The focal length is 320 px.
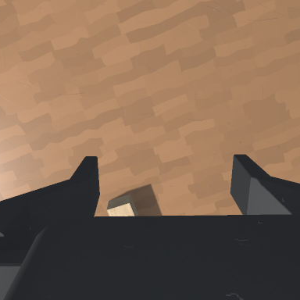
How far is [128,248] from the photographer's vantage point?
5.7 centimetres

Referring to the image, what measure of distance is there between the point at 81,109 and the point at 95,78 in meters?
0.029

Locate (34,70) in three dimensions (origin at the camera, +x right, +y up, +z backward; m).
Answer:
(-0.094, 0.065, -0.254)

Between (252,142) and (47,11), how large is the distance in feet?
0.655

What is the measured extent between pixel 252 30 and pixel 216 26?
0.093ft

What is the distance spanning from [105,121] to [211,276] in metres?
0.228

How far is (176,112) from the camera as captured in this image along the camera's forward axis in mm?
268

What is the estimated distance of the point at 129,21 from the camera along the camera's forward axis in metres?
0.245

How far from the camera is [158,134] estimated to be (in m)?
0.273

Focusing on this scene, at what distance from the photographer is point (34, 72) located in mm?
255

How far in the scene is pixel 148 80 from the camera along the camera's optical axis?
259 mm

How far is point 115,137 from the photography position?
27.3 cm

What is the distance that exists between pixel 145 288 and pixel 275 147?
0.845ft

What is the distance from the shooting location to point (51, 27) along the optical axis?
24.5 cm

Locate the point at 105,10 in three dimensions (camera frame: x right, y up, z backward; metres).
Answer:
(-0.035, 0.108, -0.242)

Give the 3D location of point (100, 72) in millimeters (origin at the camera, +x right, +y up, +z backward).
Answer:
(-40, 63, -256)

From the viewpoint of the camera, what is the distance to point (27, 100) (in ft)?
0.857
